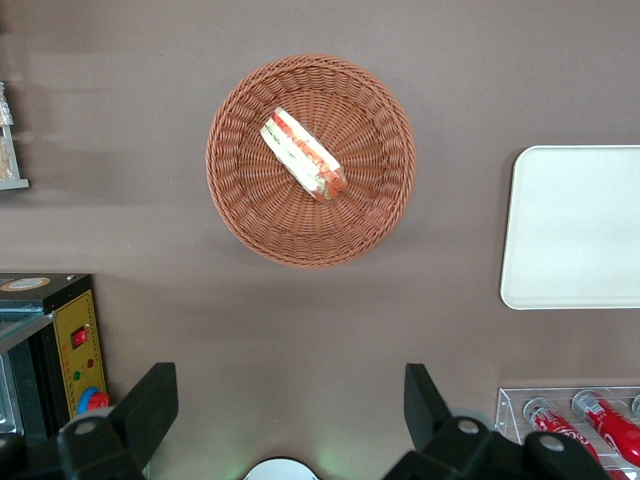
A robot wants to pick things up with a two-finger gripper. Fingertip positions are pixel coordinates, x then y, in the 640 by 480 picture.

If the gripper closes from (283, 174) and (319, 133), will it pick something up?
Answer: Yes

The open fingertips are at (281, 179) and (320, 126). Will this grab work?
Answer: Yes

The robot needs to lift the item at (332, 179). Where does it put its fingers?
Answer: [[282, 174], [321, 133]]

